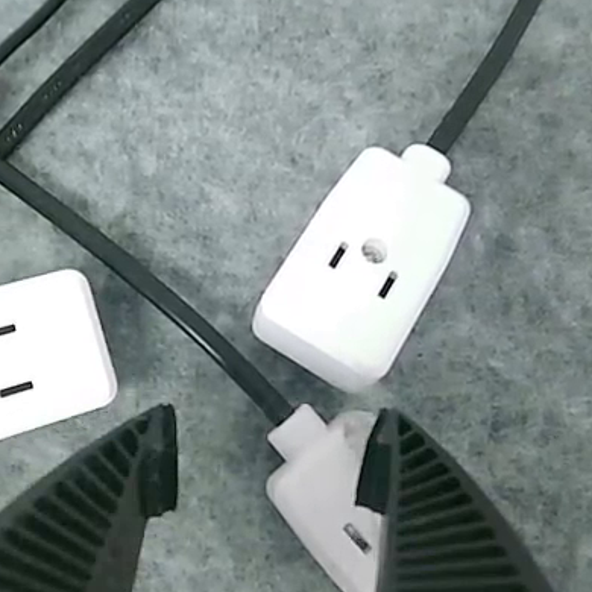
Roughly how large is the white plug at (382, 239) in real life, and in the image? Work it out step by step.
True size: about 5.9 cm
Endpoints: (305, 366), (437, 152)
Size in pixels = sqrt((437 - 305)^2 + (366 - 152)^2) = 251 px
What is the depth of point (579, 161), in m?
0.174
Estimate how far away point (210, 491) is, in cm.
15.8
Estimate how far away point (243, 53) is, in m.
0.176
